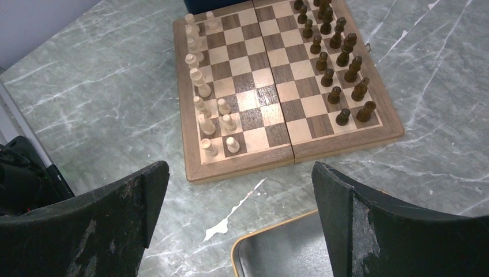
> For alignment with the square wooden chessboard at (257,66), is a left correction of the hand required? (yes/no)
No
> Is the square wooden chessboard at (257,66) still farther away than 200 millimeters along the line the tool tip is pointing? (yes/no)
Yes
